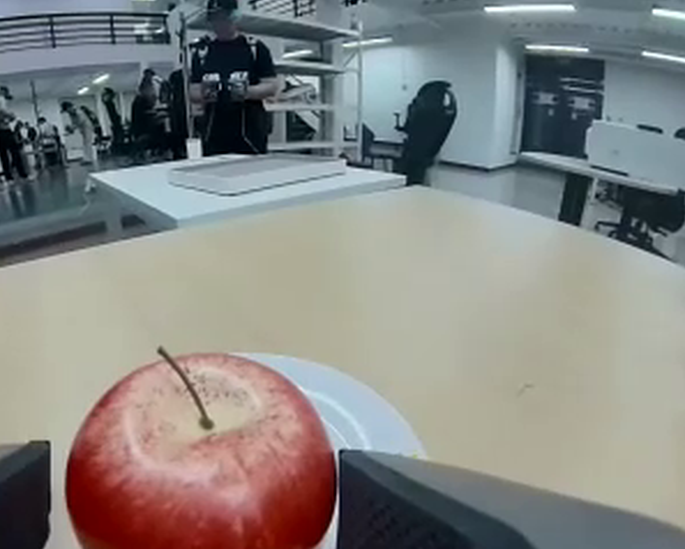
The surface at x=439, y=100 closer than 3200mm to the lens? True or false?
True

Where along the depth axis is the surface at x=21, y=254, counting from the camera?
1862mm

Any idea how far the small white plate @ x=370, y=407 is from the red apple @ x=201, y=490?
130mm

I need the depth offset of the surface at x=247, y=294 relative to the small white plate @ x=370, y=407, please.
120mm

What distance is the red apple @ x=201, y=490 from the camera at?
59mm

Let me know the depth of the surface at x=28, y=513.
48mm

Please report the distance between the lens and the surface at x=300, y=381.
192mm

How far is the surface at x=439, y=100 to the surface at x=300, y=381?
2105mm

